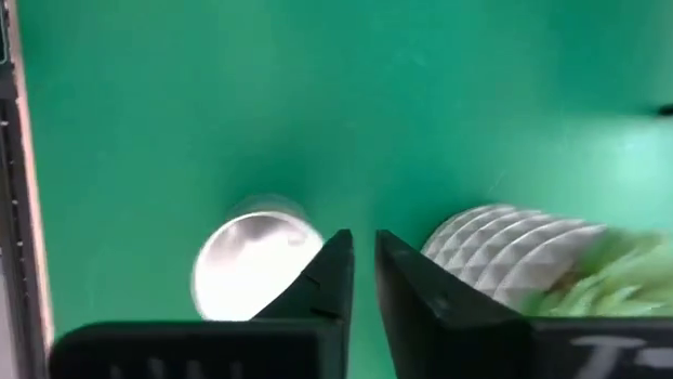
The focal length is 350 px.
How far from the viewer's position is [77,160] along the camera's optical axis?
254 millimetres

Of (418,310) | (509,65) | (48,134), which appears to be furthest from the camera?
(509,65)

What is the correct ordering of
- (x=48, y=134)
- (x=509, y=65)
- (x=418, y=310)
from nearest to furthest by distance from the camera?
(x=418, y=310)
(x=48, y=134)
(x=509, y=65)

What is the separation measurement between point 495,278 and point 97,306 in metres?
0.281

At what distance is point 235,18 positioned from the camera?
260 mm

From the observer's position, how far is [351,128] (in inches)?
10.96

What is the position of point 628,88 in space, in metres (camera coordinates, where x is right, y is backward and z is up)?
(0.261, -0.311, 0.091)

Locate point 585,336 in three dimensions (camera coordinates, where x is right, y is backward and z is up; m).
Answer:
(0.025, -0.034, -0.014)

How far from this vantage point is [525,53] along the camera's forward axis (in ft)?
0.967

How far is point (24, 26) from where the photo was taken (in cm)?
24.1

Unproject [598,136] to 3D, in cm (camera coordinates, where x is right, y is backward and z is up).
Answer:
(23.4, -31.0, 4.7)

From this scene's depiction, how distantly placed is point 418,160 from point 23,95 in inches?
11.51

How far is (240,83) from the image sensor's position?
264 mm

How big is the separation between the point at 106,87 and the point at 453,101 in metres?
0.266

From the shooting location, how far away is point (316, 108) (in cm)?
27.3

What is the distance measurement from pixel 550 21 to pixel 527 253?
21.7 cm

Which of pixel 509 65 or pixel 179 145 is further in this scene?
pixel 509 65

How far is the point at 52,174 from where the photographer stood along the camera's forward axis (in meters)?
0.251

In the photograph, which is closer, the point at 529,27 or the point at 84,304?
the point at 84,304

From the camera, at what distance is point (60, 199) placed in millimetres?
254

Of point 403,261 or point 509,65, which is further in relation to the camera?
point 509,65

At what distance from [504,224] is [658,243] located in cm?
9.8

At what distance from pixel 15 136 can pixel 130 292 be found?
0.135 metres
